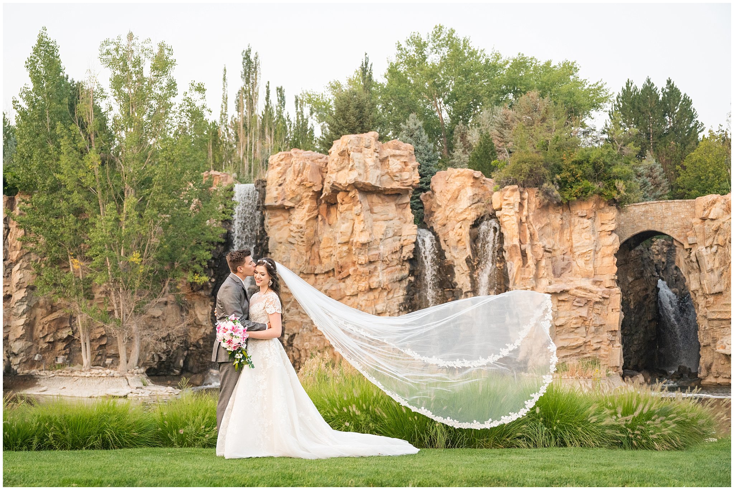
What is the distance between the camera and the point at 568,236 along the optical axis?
2145cm

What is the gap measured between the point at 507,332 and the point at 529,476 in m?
2.03

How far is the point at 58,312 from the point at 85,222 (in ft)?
10.7

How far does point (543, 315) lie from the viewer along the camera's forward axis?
23.9 feet

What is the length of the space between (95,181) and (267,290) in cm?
1299

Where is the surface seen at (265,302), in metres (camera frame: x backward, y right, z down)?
(-6.74, -1.11, 0.63)

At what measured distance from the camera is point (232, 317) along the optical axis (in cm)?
652

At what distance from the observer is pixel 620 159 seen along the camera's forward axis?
22.2 meters

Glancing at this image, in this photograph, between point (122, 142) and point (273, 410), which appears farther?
point (122, 142)

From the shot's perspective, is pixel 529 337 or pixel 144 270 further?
pixel 144 270

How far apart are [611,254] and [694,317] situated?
7507 millimetres

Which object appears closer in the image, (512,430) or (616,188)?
(512,430)

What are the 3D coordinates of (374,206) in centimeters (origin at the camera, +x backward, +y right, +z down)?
(-2053, 25, -126)

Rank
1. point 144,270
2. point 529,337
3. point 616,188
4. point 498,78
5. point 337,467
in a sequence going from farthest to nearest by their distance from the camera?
point 498,78
point 616,188
point 144,270
point 529,337
point 337,467

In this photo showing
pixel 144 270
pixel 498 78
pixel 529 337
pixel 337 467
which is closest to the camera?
pixel 337 467

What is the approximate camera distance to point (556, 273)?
21.2 m

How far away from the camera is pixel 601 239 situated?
2133 centimetres

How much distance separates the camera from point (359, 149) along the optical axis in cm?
2003

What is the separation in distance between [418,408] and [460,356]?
776 mm

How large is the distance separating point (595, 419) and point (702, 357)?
16551mm

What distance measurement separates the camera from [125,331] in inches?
705

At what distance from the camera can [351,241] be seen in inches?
797

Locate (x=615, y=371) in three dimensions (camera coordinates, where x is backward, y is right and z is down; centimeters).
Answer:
(-2003, 802, 408)
